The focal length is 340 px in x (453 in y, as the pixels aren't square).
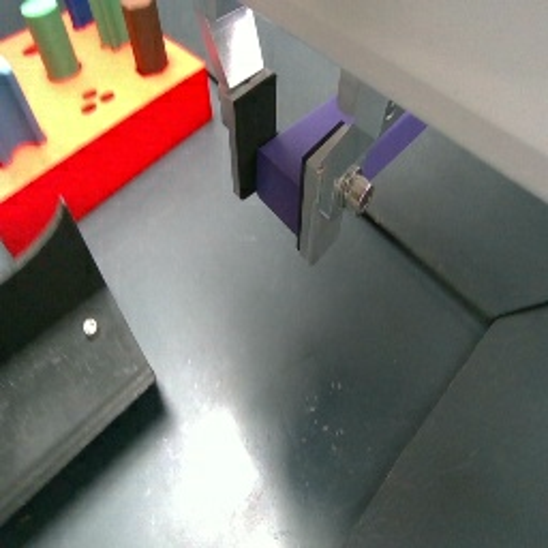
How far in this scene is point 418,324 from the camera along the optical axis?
9.91 inches

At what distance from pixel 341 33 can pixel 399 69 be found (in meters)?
0.02

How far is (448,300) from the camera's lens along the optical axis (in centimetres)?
26.0

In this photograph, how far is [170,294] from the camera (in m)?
0.28

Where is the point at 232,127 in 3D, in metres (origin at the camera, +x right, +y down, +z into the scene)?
(-0.015, -0.048, 0.145)

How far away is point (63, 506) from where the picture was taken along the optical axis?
202 millimetres

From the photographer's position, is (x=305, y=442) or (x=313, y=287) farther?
(x=313, y=287)

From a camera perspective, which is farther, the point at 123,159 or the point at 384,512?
the point at 123,159

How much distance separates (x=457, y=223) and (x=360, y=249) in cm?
7.4

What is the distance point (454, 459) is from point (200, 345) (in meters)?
0.17

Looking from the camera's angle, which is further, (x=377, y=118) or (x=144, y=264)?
(x=144, y=264)

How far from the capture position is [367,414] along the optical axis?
0.728 ft

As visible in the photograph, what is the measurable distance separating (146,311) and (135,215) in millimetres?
90

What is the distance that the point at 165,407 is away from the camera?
0.753 feet

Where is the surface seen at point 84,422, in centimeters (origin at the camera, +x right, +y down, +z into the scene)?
(-12.0, 7.3, 21.7)

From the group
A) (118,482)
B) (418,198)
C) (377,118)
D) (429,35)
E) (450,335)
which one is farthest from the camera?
(418,198)

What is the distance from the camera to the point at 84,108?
12.80 inches

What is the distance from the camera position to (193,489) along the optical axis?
205 mm

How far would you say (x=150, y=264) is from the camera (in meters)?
0.29

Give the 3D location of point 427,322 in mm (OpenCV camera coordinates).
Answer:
(121, 27, 252)

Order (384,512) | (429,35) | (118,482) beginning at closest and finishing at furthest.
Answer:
(429,35)
(384,512)
(118,482)

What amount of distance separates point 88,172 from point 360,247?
0.25 metres

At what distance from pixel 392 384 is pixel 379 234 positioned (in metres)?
0.11
